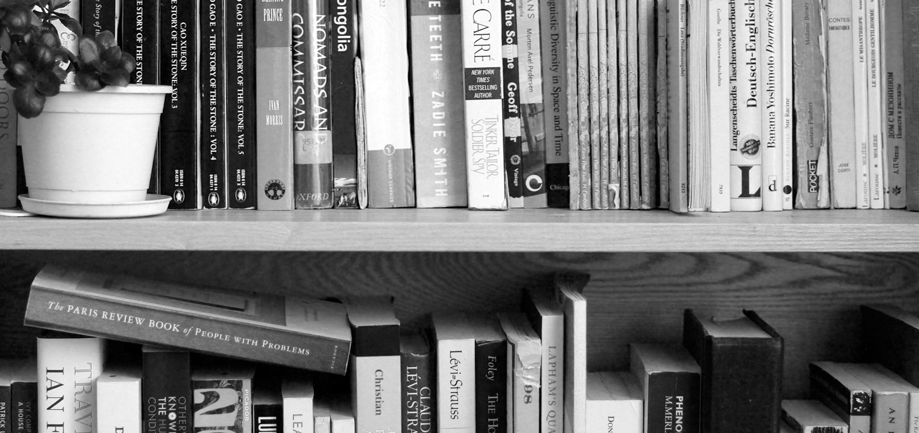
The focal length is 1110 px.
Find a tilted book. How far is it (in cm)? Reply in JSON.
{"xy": [193, 318], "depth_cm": 75.6}
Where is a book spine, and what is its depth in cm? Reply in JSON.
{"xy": [183, 330], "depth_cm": 75.4}
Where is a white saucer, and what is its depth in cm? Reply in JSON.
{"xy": [97, 209], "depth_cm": 72.3}
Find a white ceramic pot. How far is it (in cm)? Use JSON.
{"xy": [93, 143], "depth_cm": 71.7}
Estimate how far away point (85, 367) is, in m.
0.765
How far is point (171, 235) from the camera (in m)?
0.715
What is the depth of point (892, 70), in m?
0.806
